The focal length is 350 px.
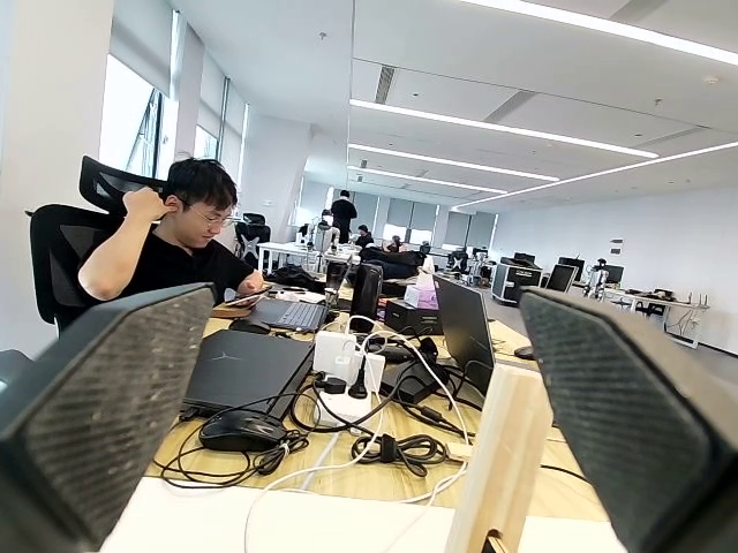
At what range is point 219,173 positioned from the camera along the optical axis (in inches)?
41.80

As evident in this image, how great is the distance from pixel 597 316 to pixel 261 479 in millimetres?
448

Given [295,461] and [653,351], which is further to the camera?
[295,461]

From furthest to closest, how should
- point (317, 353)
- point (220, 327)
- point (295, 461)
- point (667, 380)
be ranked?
point (220, 327) → point (317, 353) → point (295, 461) → point (667, 380)

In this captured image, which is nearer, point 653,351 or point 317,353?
point 653,351

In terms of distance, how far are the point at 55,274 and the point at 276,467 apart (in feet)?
3.19

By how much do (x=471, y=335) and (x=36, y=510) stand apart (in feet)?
2.57

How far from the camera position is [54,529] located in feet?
0.13

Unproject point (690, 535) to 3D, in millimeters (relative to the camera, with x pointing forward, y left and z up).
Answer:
(47, -45, -35)

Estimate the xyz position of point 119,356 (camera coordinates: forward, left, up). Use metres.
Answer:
(0.053, 0.037, -0.011)

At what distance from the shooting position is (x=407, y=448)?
0.51 m

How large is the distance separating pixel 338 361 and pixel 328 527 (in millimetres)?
311

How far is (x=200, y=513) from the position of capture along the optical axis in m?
0.35

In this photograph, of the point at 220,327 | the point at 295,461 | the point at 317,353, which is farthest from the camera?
the point at 220,327

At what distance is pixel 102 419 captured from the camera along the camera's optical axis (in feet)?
0.16

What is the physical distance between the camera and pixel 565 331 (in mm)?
73

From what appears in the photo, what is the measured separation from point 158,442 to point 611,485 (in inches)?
3.28

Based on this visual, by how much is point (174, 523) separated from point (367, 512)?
0.19 meters

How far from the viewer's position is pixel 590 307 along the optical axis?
0.07 m

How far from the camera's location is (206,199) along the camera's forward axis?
1.04m

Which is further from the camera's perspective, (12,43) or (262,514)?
(12,43)

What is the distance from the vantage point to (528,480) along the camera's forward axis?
23.0cm

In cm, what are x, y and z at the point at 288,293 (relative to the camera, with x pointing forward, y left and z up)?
(151.1, 33.8, -3.5)
